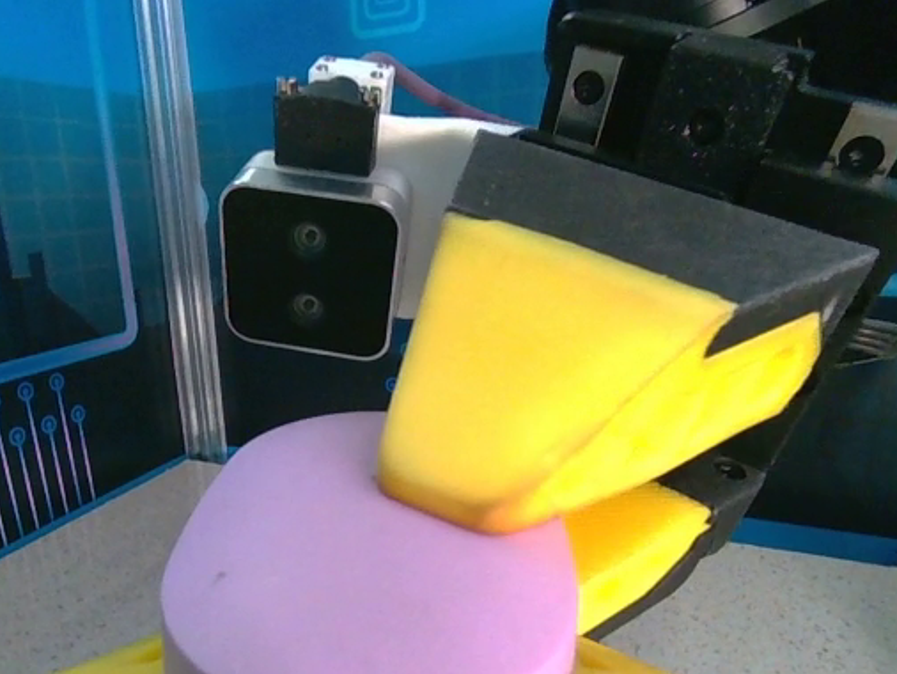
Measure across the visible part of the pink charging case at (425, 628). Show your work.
Physical span: about 3.5 cm
Endpoints: (163, 628), (575, 628)
Span in pixels = 575 - 163 = 412 px
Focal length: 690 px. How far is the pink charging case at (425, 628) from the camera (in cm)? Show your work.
Depth = focal length * physical span / span in pixels = 690 * 3.5 / 412 = 5.9 cm
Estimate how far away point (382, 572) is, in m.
0.06
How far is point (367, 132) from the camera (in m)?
0.15
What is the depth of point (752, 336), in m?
0.08
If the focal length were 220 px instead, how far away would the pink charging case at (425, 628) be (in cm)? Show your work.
Depth = focal length * physical span / span in pixels = 220 * 3.5 / 412 = 1.9 cm
